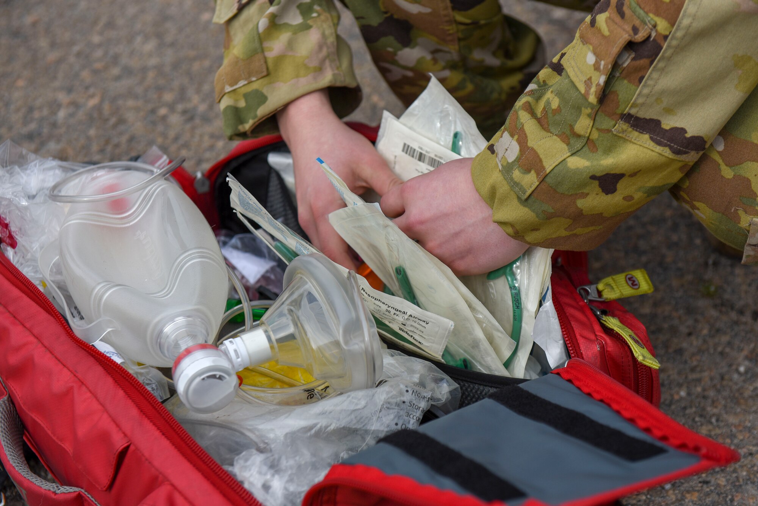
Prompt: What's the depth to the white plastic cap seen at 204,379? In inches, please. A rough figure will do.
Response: 24

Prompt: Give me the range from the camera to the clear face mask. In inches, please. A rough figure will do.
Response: 27

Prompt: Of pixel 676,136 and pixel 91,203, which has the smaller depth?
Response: pixel 676,136

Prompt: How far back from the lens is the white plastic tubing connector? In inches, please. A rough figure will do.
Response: 26

